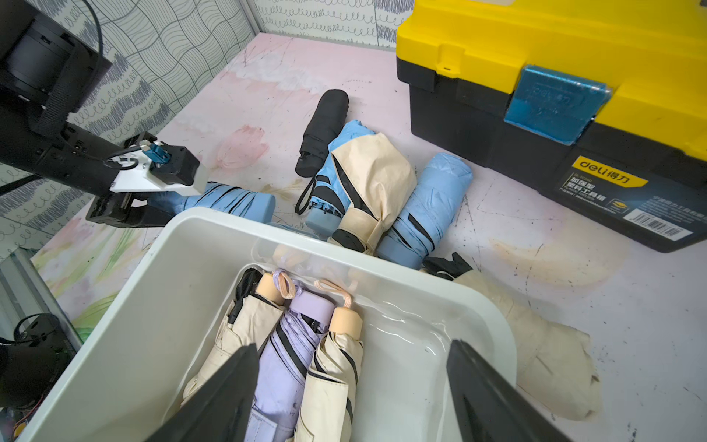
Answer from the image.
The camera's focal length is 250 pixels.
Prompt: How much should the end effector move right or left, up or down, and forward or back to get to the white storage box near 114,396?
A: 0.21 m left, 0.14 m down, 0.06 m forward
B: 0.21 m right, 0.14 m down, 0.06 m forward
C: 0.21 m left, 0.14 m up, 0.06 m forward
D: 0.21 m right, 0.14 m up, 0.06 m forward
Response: A: 0.21 m left, 0.14 m down, 0.06 m forward

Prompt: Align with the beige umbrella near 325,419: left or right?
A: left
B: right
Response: A: left

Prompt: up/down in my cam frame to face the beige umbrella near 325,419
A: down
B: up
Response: A: down

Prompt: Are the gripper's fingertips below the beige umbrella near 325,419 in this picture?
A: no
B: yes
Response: A: no

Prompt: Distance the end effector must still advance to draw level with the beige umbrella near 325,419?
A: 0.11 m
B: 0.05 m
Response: B: 0.05 m

